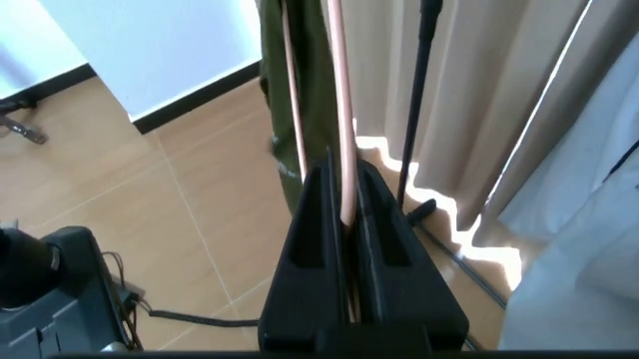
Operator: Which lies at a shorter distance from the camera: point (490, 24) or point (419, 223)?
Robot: point (490, 24)
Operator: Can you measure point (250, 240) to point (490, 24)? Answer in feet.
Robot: 3.2
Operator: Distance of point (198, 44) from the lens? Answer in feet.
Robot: 5.2
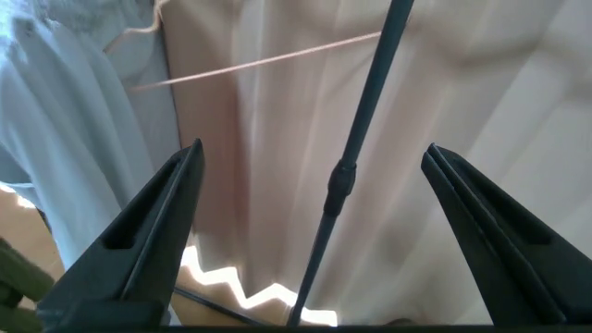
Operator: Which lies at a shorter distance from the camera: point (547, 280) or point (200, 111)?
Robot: point (547, 280)
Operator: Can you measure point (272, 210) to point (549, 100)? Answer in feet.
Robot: 2.0
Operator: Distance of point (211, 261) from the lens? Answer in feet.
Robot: 3.6
